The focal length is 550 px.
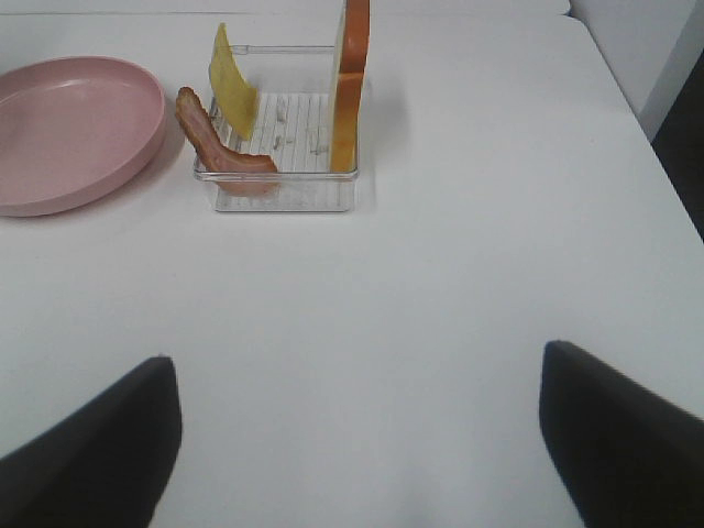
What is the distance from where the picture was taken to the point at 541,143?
53.6 cm

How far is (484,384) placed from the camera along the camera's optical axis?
0.37 m

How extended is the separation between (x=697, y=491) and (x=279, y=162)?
474 mm

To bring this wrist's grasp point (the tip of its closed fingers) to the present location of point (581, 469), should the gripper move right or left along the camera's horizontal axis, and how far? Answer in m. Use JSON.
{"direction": "right", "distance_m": 0.043}

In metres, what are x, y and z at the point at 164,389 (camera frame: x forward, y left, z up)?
(0.110, 0.037, -0.029)

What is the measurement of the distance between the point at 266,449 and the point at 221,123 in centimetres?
29.8

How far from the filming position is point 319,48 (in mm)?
559

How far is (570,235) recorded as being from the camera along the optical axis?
1.511 ft

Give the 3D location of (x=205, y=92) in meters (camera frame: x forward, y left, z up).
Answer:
(0.584, 0.156, 0.159)

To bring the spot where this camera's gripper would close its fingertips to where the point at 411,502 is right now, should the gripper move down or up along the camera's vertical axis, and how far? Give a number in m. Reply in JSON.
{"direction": "down", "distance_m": 0.120}

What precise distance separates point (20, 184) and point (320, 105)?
0.29m

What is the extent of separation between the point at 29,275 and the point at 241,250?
0.539 ft

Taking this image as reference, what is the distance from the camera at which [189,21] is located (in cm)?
67.4

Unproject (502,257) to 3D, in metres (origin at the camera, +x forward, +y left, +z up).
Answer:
(0.445, -0.121, -0.012)

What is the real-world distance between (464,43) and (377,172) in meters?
0.24

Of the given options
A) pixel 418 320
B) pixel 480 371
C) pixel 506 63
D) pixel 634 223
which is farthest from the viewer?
pixel 506 63

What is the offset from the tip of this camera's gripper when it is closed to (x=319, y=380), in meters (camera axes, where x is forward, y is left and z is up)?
(0.256, 0.023, -0.062)

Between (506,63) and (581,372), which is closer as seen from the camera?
(581,372)

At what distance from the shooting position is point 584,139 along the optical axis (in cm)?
53.9

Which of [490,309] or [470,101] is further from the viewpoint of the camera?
[470,101]

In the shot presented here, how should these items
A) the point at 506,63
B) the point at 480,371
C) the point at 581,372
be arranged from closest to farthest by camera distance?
the point at 581,372, the point at 480,371, the point at 506,63

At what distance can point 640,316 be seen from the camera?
409 millimetres

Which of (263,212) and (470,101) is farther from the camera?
(470,101)

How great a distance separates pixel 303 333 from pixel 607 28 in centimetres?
50.0

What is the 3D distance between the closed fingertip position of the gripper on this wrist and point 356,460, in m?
0.24

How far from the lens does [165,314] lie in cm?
41.2

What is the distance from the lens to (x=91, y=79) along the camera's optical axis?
1.905ft
